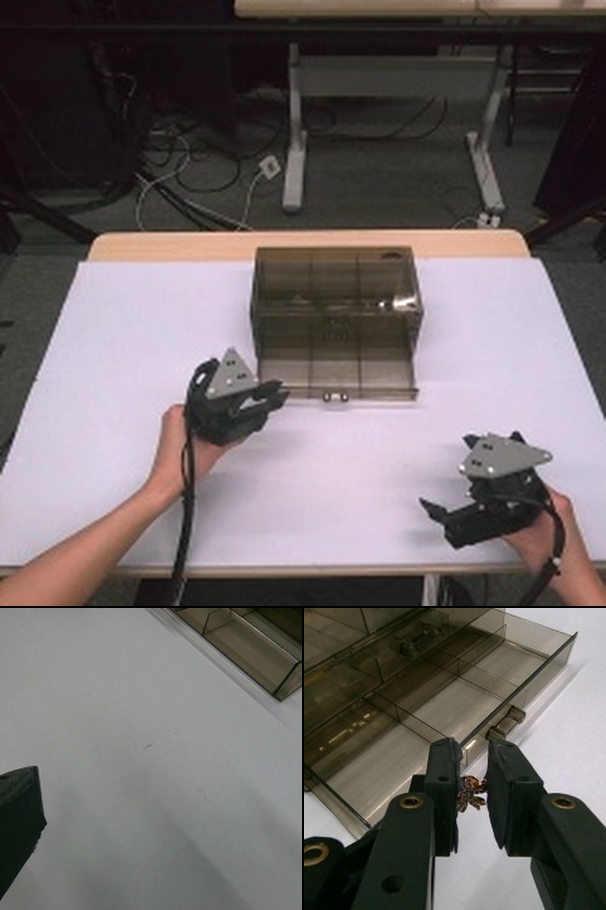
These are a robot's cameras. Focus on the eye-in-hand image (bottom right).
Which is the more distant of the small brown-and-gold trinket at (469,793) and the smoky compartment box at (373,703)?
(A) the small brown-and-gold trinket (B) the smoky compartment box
B
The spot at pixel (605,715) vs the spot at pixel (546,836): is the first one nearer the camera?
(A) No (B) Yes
A
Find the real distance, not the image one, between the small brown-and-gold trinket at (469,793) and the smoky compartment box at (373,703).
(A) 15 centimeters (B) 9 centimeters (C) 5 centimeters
A
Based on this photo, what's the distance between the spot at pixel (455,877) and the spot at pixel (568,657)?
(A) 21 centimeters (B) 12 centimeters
A
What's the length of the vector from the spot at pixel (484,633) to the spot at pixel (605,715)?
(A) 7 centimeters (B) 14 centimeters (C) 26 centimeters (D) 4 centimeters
B
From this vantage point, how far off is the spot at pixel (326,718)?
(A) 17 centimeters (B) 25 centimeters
A
